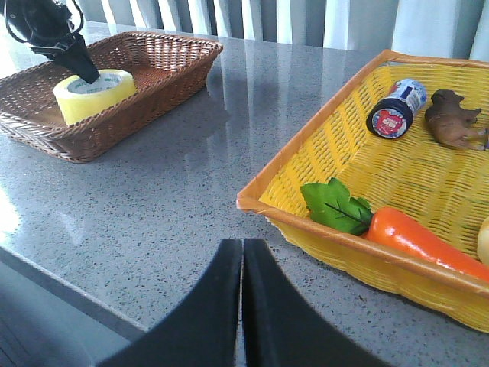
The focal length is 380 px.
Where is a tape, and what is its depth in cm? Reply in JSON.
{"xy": [80, 99], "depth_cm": 54.0}
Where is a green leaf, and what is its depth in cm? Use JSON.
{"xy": [345, 213], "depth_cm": 32.2}
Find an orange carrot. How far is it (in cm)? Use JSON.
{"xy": [393, 228], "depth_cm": 29.4}
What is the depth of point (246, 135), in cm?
53.1
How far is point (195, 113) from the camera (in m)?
0.593
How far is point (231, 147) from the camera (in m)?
0.508
